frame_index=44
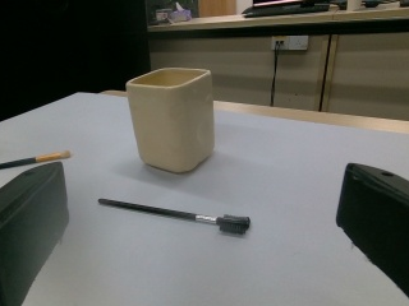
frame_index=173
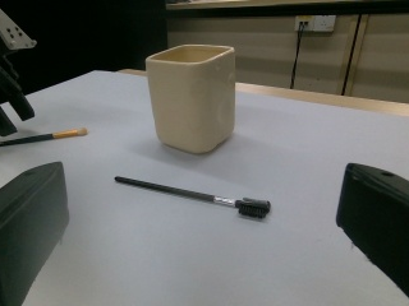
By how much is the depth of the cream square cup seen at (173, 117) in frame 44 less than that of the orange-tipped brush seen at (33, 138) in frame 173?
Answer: 0.112 meters
